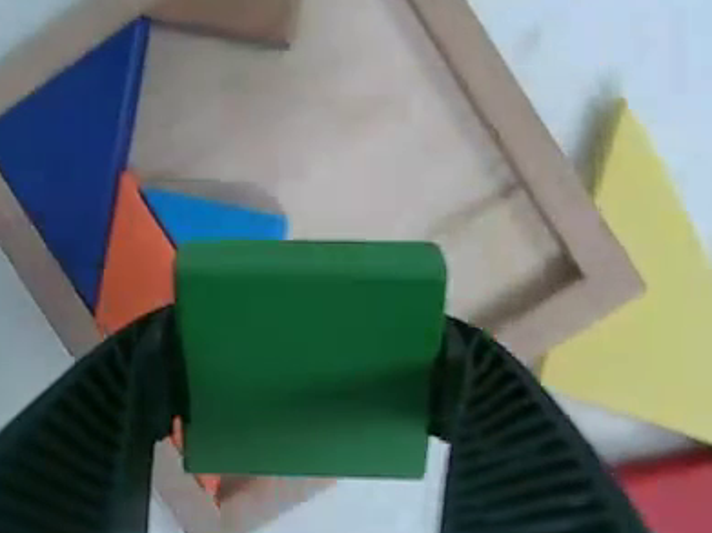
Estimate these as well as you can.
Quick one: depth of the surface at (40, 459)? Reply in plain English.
The camera is 9.5 centimeters from the surface at (40, 459).
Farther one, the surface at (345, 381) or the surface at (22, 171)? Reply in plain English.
It's the surface at (22, 171).
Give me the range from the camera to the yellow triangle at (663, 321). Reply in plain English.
It's 19.5 centimeters away.
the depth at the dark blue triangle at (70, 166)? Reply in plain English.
18.5 centimeters from the camera.
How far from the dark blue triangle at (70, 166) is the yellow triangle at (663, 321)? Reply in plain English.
The distance is about 14.1 centimeters.
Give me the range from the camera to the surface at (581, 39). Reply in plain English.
Maybe 18.9 centimeters.
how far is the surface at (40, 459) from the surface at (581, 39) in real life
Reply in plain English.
About 14.9 centimeters apart.
